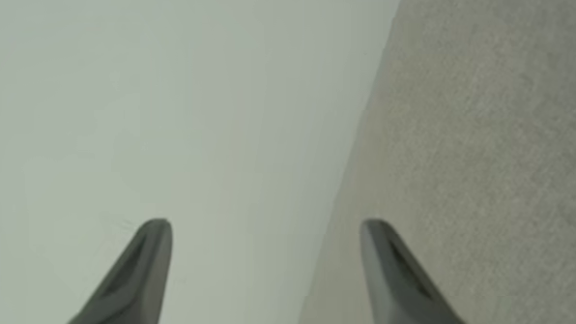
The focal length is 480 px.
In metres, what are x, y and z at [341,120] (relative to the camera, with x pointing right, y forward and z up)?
(0.071, 0.654, 0.056)

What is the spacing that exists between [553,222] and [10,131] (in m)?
0.66

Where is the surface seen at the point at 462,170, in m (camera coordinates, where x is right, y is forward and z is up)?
(0.089, 0.248, -0.005)

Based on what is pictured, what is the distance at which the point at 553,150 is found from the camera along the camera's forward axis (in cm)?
19.1

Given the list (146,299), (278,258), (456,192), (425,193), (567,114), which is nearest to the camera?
(146,299)

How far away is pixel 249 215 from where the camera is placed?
0.72m

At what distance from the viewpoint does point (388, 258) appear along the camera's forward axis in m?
0.09

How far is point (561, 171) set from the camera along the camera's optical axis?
18.5 cm

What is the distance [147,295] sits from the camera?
0.09m

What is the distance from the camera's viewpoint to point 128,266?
9.1 centimetres

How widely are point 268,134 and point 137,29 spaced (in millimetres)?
212

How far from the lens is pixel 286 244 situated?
0.75 m

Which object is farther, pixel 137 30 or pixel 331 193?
pixel 331 193

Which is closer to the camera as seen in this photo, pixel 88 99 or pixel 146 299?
pixel 146 299

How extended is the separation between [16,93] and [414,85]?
0.52 meters

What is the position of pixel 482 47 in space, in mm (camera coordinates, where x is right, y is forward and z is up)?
(98, 251, 58)

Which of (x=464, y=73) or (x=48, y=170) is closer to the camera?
(x=464, y=73)

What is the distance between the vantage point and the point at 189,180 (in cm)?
68.2

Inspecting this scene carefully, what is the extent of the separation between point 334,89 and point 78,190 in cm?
39.5

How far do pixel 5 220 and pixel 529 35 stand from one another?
73.5 centimetres

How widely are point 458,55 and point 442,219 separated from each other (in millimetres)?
92

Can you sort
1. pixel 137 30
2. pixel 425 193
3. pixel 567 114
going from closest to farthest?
pixel 567 114 < pixel 425 193 < pixel 137 30

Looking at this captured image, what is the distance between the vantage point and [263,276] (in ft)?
2.58
